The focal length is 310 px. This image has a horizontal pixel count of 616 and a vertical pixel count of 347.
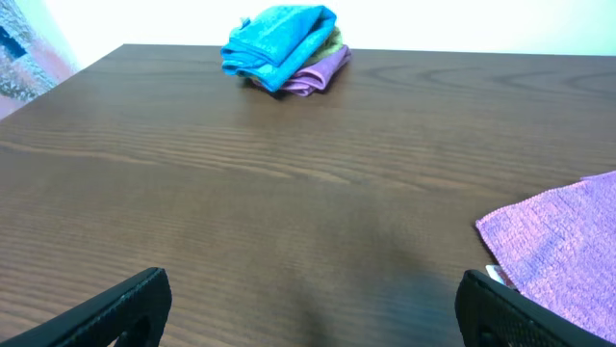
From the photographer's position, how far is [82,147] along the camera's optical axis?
0.40 metres

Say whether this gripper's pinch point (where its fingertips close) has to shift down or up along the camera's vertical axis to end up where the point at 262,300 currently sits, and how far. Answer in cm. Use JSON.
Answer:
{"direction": "down", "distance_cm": 6.3}

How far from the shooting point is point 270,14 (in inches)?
17.68

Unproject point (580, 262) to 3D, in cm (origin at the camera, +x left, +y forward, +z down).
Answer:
(-21.4, 24.5, 7.0)

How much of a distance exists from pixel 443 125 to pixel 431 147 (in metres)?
0.05

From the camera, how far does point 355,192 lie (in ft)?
1.04

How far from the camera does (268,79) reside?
40.4 cm

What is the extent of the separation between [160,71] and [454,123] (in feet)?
1.61

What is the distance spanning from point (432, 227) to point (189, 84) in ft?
1.42

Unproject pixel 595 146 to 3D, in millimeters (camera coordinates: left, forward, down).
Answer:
(-320, 348, -32)

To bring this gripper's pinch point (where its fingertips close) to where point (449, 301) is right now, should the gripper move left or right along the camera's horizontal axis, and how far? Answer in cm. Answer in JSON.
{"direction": "right", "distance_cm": 10.5}

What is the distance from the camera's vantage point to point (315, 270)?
0.840 ft

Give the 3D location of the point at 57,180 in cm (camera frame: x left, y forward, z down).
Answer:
(29.0, 35.4, 0.7)

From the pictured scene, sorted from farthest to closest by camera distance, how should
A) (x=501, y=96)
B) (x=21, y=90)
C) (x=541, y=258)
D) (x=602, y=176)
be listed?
1. (x=21, y=90)
2. (x=501, y=96)
3. (x=602, y=176)
4. (x=541, y=258)

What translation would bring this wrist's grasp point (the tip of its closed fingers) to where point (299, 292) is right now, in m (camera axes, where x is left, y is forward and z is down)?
(0.007, 0.147, 0.058)

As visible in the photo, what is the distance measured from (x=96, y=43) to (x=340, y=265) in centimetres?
78.2

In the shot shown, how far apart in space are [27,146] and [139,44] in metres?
0.34

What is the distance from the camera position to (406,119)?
1.331 ft

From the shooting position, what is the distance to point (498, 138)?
0.37 metres

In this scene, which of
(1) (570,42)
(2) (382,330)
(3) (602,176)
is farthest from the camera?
(1) (570,42)

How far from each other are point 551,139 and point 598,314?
0.704ft

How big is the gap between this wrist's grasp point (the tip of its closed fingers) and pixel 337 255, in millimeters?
174

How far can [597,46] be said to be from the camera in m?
0.52

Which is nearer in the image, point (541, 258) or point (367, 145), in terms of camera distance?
point (541, 258)

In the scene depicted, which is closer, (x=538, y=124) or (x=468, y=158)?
(x=468, y=158)

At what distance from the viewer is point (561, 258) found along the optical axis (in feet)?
0.81

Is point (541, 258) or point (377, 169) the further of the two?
point (377, 169)
